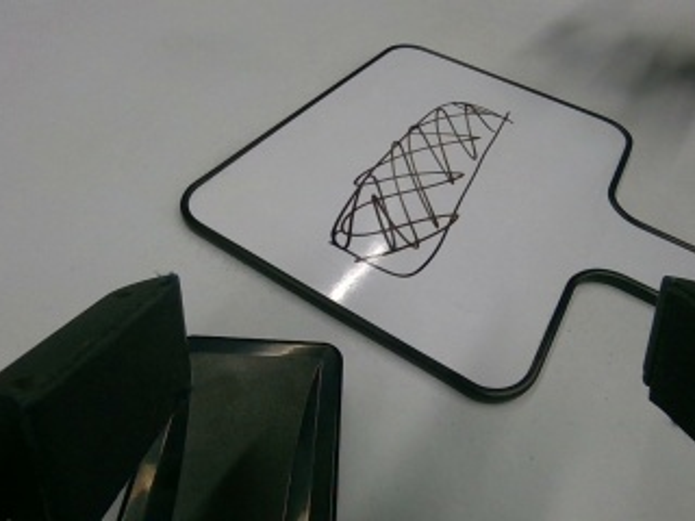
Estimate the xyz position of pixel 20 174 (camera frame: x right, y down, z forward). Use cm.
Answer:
(-14.9, -3.9, 22.2)

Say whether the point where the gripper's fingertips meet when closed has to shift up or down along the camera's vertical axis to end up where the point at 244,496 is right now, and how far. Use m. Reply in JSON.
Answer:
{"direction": "down", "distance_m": 0.048}

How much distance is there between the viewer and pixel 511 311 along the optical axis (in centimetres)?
18.2

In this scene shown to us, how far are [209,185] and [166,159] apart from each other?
0.032 m

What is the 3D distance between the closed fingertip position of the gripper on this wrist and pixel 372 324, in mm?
64

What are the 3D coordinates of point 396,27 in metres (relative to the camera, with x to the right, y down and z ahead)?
(0.036, -0.172, 0.345)

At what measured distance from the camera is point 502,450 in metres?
0.151

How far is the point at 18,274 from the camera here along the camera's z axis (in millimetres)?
187

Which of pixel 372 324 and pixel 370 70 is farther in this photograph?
pixel 370 70

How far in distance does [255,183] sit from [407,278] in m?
0.086

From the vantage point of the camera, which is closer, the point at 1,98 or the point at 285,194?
the point at 285,194

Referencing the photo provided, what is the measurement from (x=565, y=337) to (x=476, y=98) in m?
0.165

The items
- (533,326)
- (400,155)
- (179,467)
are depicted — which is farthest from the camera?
(400,155)

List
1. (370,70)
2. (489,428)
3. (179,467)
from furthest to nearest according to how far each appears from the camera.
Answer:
(370,70), (489,428), (179,467)

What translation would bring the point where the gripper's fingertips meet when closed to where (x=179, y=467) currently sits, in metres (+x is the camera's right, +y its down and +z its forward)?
(-0.056, 0.042, 0.002)

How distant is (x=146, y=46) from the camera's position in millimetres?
304

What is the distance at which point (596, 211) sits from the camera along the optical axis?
0.222 meters

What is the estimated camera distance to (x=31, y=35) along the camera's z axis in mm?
304

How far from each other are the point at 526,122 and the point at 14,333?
26.3 cm

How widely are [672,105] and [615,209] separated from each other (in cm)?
13.9

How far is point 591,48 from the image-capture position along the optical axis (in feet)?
1.132

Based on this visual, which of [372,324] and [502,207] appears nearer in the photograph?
[372,324]

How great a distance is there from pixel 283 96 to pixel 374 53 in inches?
3.25

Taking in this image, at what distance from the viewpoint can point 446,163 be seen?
0.784ft

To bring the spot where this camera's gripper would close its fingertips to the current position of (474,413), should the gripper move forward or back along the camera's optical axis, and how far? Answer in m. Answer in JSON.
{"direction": "forward", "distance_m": 0.045}

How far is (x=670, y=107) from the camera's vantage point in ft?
0.976

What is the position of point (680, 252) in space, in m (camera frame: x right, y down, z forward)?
(0.153, -0.004, 0.206)
